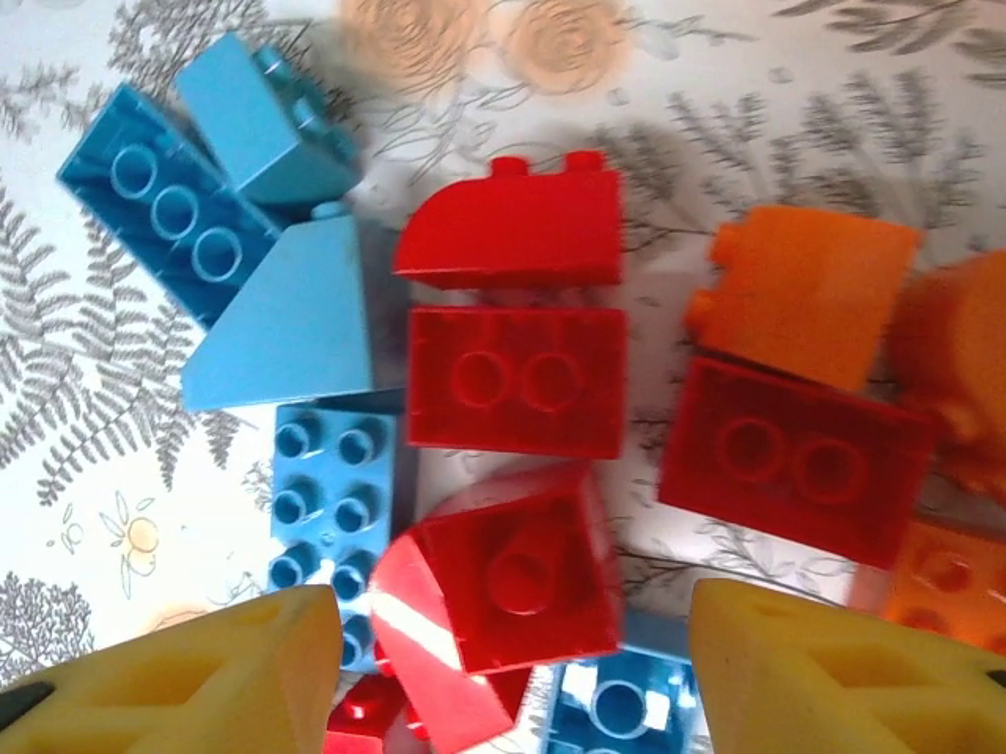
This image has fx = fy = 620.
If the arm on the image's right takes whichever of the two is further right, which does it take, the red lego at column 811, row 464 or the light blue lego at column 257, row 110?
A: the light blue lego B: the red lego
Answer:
B
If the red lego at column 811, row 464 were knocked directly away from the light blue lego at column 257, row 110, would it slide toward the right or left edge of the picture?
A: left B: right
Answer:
B
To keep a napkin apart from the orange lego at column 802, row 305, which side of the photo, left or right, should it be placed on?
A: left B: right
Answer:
A
